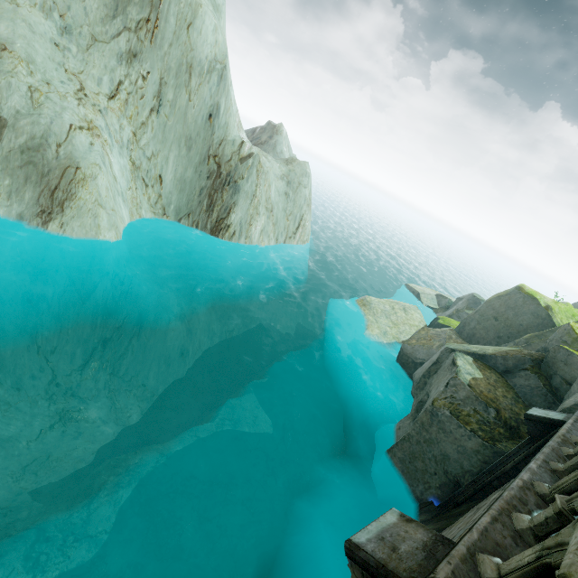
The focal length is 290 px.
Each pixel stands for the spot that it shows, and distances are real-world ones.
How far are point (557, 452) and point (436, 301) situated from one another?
90.5 feet

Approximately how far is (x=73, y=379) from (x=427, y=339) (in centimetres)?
1941

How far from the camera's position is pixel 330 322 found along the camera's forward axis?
70.4ft

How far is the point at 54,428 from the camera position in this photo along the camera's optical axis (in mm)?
13469

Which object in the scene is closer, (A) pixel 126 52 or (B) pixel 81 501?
(B) pixel 81 501

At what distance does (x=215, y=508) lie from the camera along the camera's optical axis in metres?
10.4

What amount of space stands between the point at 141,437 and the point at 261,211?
16.5m

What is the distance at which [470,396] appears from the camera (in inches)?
378

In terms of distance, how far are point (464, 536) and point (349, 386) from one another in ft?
47.9

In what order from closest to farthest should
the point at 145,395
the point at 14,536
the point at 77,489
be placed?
the point at 14,536, the point at 77,489, the point at 145,395

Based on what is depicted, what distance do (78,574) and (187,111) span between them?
21.2m

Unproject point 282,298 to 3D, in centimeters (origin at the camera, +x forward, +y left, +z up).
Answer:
(2720, 64, -89)

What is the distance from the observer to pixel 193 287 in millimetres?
19859

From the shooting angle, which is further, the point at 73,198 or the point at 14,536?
the point at 73,198

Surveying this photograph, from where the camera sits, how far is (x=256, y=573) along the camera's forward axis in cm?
958

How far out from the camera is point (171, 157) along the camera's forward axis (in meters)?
18.3

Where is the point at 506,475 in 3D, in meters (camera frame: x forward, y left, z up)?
(7.59, -5.70, -4.90)

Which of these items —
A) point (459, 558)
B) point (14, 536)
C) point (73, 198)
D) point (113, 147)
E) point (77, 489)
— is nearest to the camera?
point (459, 558)

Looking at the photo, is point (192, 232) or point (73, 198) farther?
point (192, 232)

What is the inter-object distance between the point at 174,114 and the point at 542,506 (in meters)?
21.7

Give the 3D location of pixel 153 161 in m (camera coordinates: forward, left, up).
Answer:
(17.84, 8.34, 7.89)

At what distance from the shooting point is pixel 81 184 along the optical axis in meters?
13.4

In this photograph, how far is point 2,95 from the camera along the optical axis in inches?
478
